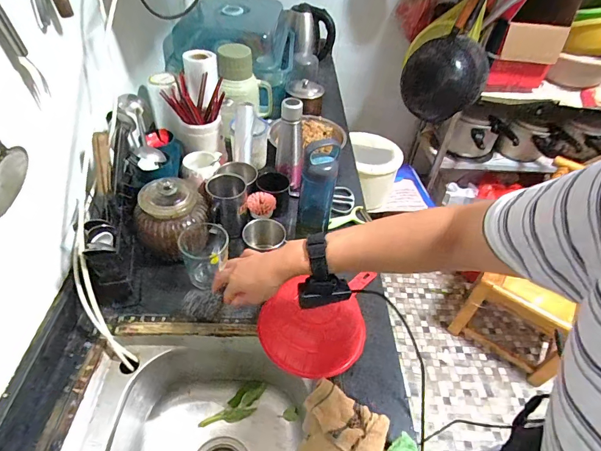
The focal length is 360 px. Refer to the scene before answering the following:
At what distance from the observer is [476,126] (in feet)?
4.994

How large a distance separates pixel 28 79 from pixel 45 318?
35.8cm

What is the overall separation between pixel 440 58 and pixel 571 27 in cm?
42.6

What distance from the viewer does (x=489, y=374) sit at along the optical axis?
4.676 ft

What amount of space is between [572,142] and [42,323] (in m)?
1.908

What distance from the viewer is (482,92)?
1340 mm

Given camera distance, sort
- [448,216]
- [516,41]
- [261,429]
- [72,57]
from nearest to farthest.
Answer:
[448,216]
[72,57]
[261,429]
[516,41]

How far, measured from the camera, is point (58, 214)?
607 mm

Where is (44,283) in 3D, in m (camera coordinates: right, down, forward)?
(-0.412, 0.093, 0.582)

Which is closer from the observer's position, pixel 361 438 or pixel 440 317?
pixel 361 438

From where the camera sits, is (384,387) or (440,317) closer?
(384,387)

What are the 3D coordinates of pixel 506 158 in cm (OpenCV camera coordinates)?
(90.9, -29.4, 159.0)

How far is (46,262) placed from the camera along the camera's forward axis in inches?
23.28

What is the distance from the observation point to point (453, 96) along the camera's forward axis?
1321 millimetres

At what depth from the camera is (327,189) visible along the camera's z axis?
0.698 m

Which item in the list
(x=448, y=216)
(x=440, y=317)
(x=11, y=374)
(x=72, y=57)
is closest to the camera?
(x=448, y=216)

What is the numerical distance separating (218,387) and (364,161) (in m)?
1.021

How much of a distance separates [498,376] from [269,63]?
1453mm

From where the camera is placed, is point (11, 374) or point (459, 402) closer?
point (11, 374)

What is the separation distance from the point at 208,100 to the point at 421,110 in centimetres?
83.6

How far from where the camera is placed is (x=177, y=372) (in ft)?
2.199

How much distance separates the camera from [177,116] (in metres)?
0.852

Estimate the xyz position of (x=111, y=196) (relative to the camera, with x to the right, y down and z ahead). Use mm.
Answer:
(-313, -48, 599)
